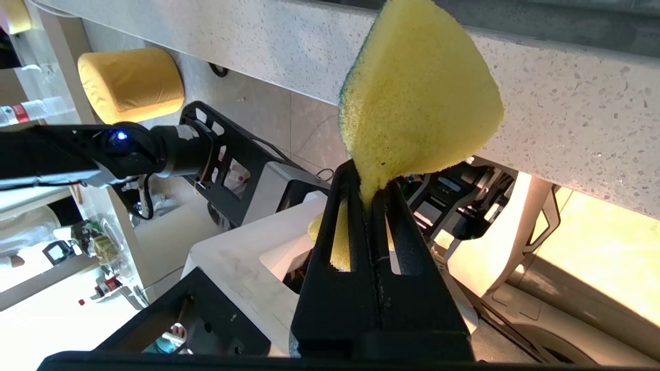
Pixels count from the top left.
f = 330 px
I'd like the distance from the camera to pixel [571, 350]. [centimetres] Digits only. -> 99.7
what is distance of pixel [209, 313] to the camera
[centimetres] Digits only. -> 26.0
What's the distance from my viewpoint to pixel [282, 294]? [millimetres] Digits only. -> 288
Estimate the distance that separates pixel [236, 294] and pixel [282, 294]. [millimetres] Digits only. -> 40
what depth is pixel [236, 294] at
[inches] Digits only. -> 10.6
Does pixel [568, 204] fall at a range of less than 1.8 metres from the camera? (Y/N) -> Y.
